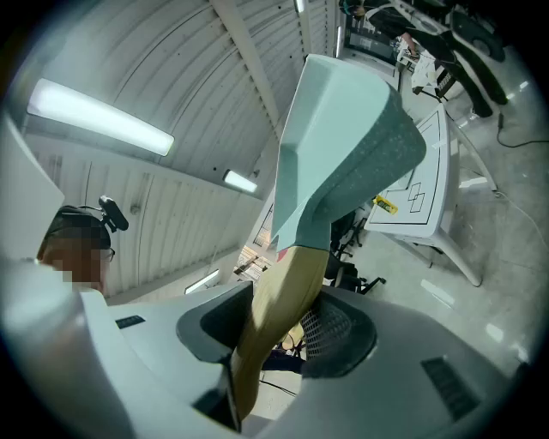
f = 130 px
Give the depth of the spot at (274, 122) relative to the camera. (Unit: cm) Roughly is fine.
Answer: 269
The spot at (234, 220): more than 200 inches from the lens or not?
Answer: No
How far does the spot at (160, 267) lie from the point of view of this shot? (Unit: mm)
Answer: 1755
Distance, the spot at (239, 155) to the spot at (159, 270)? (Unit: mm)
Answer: 2630
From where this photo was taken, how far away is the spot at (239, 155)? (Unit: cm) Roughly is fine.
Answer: 240
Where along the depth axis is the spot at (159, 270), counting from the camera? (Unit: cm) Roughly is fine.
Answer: 173
